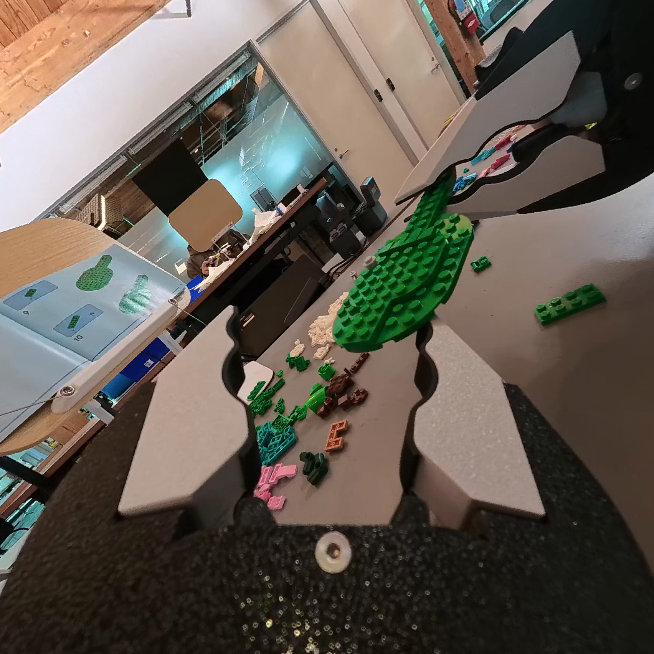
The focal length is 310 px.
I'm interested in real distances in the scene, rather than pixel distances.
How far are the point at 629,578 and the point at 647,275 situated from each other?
181 mm

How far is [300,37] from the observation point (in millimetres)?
3800

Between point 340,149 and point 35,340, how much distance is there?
14.722 ft

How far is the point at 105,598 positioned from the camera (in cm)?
4.6

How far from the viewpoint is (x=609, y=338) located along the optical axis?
6.01 inches

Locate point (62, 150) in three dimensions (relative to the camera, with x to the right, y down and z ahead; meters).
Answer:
(-2.606, -1.723, 3.141)

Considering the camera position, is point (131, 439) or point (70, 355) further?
point (70, 355)

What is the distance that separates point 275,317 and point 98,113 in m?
3.948

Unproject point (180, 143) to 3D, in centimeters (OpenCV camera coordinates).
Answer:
(-67.3, -83.6, 145.8)

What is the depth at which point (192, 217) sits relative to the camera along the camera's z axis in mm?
1619

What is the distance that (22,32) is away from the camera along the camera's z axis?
9.413 feet

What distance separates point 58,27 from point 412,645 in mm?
4724

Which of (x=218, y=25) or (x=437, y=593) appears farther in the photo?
(x=218, y=25)

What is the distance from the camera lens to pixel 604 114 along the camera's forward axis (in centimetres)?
15.8

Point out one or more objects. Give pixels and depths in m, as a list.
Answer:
- green plate (569, 302): 0.181 m
- instruction booklet (41, 328): 0.365 m

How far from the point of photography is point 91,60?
10.124 feet

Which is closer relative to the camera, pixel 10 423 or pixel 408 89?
pixel 10 423

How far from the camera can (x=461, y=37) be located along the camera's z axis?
297.3 centimetres
